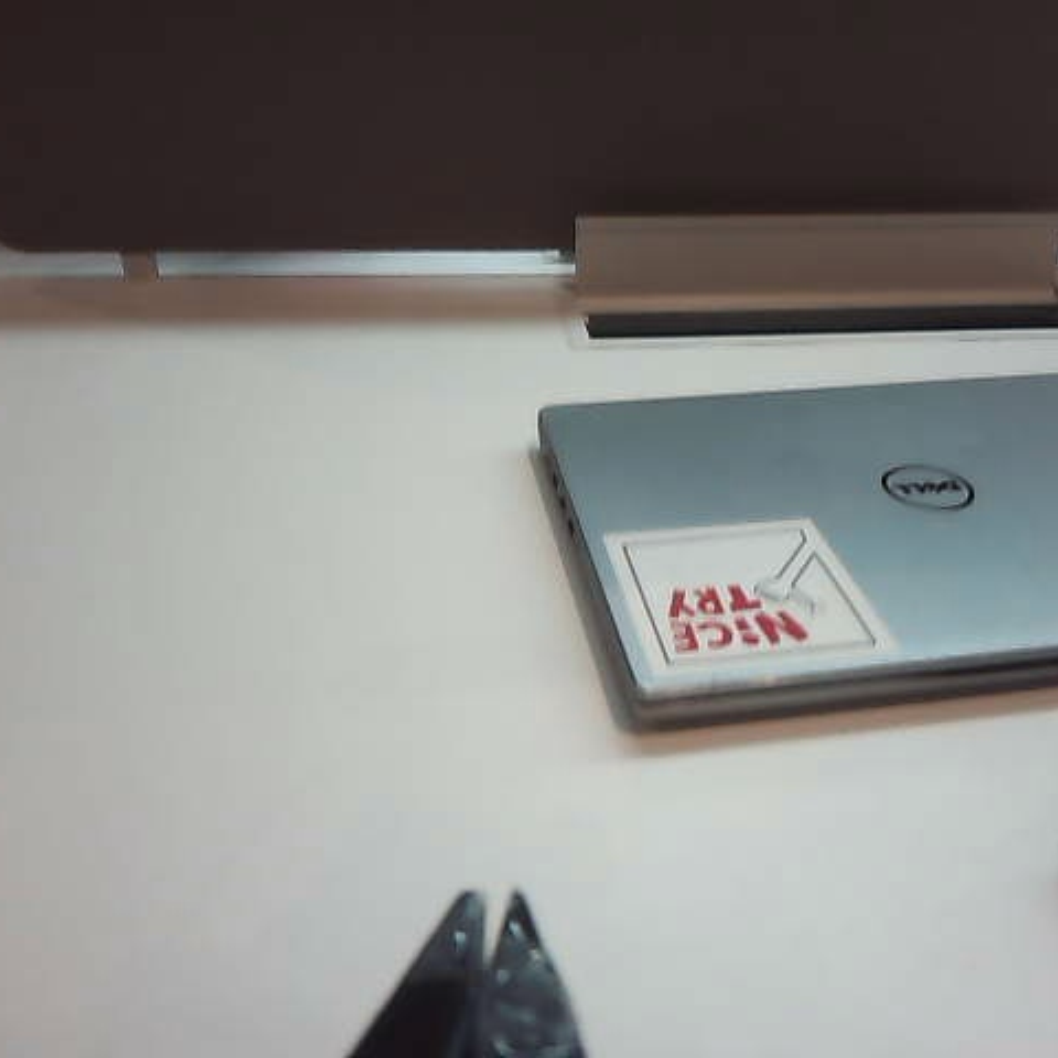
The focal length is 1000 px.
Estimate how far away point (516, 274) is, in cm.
77.9
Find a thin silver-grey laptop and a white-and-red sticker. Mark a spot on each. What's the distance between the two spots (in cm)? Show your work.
Thin silver-grey laptop: pixel (807, 549), depth ≈ 40.4 cm
White-and-red sticker: pixel (754, 589), depth ≈ 38.0 cm
Gap across the image ≈ 2.9 cm
Depth gap = 40.4 − 38.0 = 2.4 cm
Straight-line distance = √(gap across the image² + depth gap²) = √(2.9² + 2.4²) = 3.8 cm
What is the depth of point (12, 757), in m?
0.327
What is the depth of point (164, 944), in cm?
27.1
